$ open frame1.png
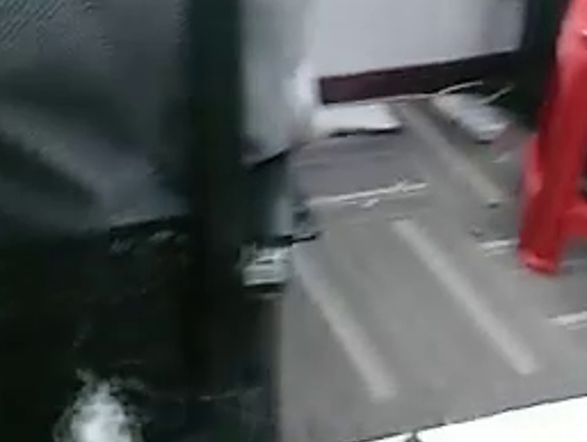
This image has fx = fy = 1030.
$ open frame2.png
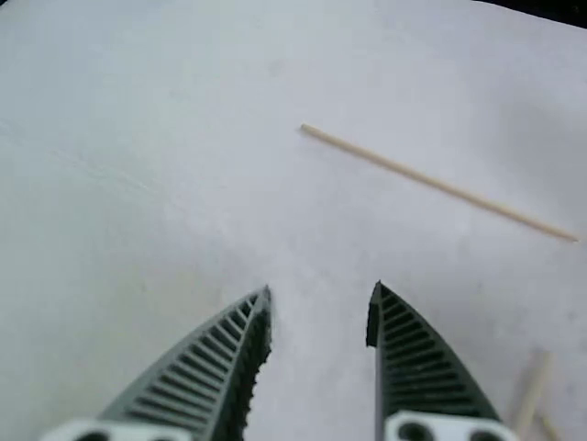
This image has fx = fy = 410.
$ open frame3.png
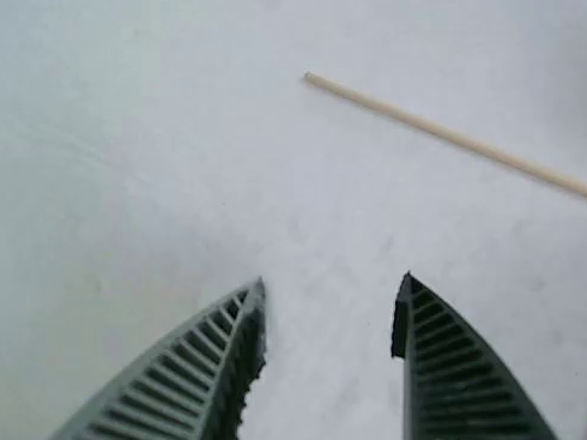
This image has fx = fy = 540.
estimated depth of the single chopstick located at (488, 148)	26.2 centimetres
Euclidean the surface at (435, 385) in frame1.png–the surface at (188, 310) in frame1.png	95.1 centimetres
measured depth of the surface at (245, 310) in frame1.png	76.1 centimetres
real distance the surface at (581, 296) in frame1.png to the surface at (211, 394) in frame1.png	117.0 centimetres
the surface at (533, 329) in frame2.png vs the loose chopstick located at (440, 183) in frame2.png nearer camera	The surface at (533, 329) in frame2.png
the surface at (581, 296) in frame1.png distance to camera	183.4 centimetres
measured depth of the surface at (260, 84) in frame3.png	29.1 centimetres
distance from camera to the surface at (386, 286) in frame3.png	23.3 centimetres
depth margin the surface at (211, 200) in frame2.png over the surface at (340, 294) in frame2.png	3.6 centimetres
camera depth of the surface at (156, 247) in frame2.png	25.3 centimetres
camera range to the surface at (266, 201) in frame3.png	25.6 centimetres
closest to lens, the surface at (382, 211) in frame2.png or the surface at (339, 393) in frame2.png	The surface at (339, 393) in frame2.png
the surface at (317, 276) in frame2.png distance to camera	23.8 centimetres
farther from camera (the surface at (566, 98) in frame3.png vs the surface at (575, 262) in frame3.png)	The surface at (566, 98) in frame3.png
